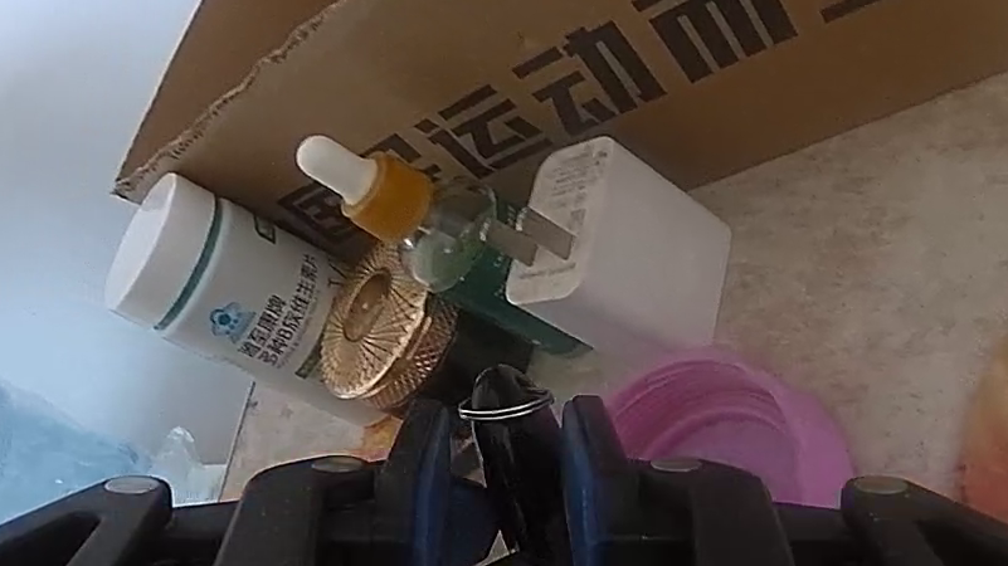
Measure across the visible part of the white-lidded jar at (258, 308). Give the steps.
Physical size ≈ 4.6 cm
Opposite edges: (232, 362), (294, 236)
Size in the image = √((294 - 232)² + (362 - 236)²) = 140 px
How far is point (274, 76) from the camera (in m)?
0.244
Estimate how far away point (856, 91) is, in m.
0.211
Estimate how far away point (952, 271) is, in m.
0.184
